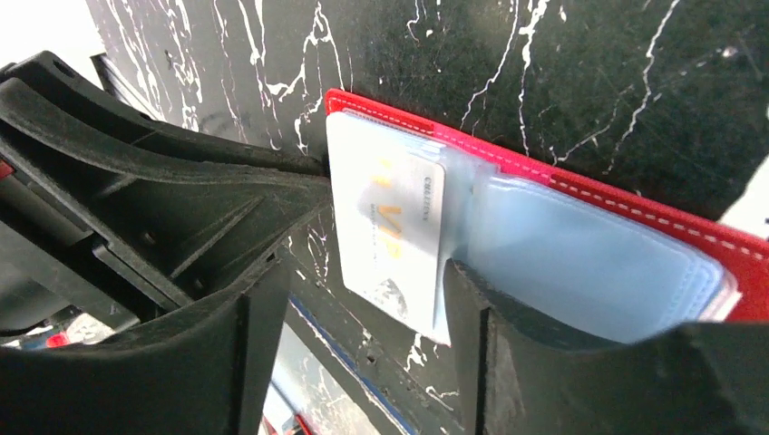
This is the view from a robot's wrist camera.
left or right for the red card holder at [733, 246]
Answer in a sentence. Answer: In this image, the red card holder sits on the gripper's right.
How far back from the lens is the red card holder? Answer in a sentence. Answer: The depth of the red card holder is 8.3 cm.
